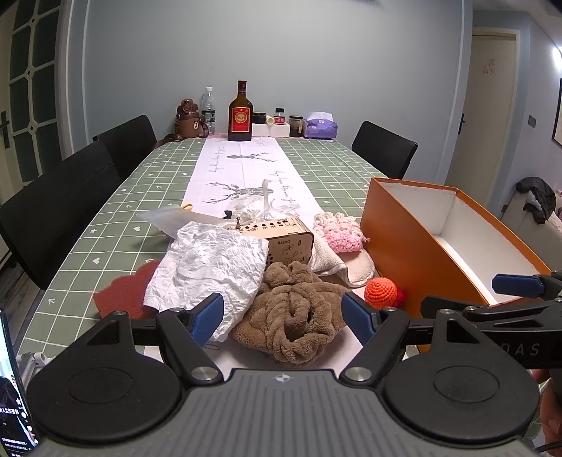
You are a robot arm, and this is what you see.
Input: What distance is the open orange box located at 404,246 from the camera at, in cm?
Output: Close to 31.8 centimetres.
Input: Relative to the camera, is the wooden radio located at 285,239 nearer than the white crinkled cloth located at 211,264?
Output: no
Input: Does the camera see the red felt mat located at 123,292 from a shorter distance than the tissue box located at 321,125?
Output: yes
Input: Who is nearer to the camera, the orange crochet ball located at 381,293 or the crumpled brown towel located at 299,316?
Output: The crumpled brown towel is the nearer one.
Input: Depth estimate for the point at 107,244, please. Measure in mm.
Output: Approximately 383 millimetres.
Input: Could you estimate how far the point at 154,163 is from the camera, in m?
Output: 0.735 metres from the camera.
